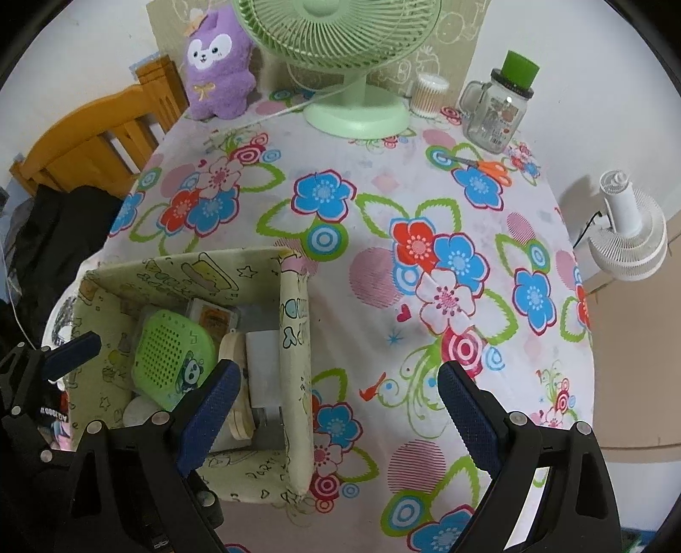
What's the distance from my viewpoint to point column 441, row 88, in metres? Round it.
0.33
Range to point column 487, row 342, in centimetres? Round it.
23
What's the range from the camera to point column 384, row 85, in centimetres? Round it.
41
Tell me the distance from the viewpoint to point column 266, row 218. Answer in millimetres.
284
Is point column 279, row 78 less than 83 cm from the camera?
Yes.
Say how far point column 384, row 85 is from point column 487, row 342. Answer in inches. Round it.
19
